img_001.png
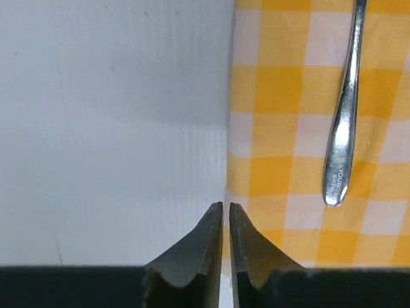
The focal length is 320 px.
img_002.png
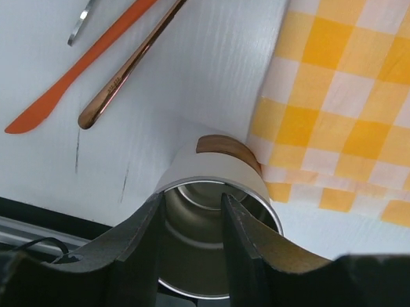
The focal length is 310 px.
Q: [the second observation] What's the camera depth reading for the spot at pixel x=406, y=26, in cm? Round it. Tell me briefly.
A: Looks like 18 cm.
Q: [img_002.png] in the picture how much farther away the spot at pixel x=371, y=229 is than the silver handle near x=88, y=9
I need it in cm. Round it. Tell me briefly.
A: Close to 5 cm.
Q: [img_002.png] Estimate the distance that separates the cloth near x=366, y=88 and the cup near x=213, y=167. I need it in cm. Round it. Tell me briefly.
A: Looks like 11 cm.
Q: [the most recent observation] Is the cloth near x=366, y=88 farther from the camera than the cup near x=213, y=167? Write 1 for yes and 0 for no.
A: 1
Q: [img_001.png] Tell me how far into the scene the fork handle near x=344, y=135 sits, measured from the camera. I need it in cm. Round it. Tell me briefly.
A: Looks like 17 cm.
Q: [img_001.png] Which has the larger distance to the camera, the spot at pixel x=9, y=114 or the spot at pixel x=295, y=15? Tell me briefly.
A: Looks like the spot at pixel x=9, y=114.
